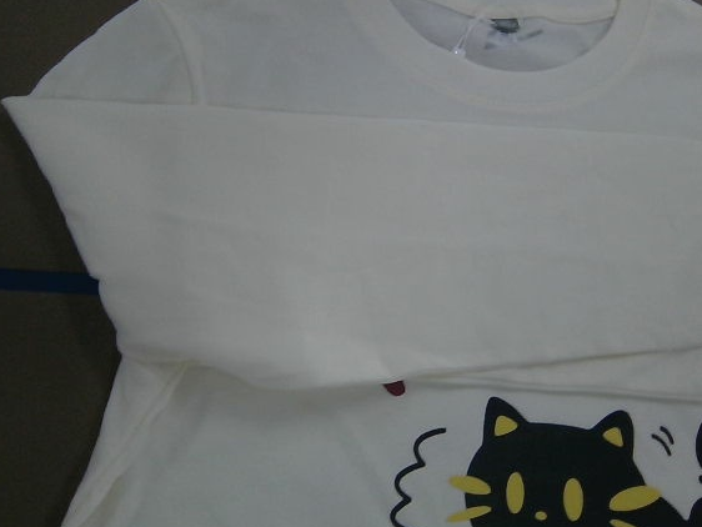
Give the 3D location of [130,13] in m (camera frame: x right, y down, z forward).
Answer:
(-0.117, -0.133, 0.307)

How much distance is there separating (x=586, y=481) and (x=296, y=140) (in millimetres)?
229

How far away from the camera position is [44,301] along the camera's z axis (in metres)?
0.27

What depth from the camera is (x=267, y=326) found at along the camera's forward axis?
28.0 centimetres

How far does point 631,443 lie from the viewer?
30.4 cm

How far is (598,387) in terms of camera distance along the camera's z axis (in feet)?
1.01

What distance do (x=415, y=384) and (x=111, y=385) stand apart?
144mm

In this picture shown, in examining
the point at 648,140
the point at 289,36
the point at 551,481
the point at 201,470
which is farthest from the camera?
the point at 648,140

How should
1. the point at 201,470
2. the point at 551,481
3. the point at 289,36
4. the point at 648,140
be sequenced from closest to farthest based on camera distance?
the point at 201,470
the point at 551,481
the point at 289,36
the point at 648,140

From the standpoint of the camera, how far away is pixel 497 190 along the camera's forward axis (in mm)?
323

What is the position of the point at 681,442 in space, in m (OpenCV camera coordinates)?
(0.176, 0.095, 0.310)

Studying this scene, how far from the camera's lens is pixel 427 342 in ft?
0.97

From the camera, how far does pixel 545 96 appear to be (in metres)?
0.34

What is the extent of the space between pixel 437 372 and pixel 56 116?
0.750ft

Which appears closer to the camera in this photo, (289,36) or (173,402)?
(173,402)

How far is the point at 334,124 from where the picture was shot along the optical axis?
1.031 feet

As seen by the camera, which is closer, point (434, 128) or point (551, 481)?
point (551, 481)

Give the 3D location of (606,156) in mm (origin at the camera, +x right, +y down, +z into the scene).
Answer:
(151, -63, 343)

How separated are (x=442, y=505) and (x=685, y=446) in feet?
0.46

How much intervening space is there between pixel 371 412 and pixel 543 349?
99 millimetres

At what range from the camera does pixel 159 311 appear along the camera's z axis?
0.27 metres

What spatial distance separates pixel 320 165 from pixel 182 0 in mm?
118

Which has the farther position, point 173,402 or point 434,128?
point 434,128
